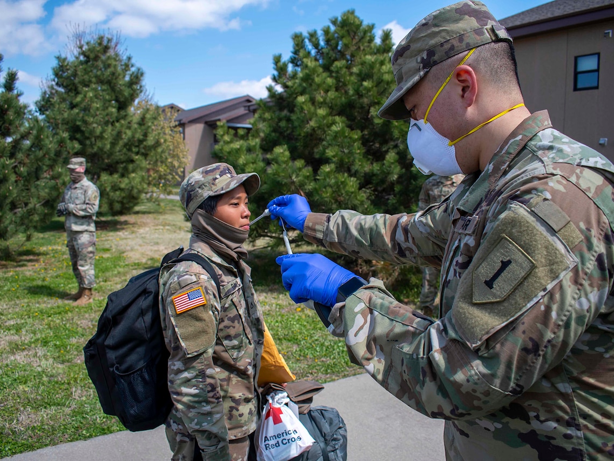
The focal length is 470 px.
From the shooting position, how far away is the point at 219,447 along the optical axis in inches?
83.3

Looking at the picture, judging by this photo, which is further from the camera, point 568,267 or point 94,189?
point 94,189

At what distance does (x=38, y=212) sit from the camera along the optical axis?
10491 millimetres

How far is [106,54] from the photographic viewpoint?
15.9 meters

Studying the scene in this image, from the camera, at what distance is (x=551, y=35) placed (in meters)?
13.9

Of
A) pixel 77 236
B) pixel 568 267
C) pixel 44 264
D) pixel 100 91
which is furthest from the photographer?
pixel 100 91

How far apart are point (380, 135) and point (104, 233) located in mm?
10048

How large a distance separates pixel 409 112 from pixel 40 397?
4089 millimetres

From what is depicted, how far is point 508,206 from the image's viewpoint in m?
1.08

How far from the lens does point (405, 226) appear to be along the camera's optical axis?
2.06m

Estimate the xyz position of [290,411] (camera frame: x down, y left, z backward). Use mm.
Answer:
(894, 80, -2340)

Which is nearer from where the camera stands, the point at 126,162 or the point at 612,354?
the point at 612,354

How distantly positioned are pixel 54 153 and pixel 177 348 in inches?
405

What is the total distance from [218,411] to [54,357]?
3.84 m

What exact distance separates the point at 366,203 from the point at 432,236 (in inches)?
200

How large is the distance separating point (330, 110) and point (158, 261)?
531cm

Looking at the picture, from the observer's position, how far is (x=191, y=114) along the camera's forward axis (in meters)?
34.4

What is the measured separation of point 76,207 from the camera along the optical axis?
7383 mm

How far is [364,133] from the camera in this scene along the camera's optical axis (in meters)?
7.67

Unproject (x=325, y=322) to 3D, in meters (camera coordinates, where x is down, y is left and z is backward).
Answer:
(0.27, -0.05, -1.41)

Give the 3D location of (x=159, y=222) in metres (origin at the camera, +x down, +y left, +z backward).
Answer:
(-0.28, 5.15, -16.58)

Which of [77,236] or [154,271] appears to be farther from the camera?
[77,236]

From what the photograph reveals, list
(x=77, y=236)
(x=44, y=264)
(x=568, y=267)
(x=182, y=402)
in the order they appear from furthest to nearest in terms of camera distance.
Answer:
1. (x=44, y=264)
2. (x=77, y=236)
3. (x=182, y=402)
4. (x=568, y=267)
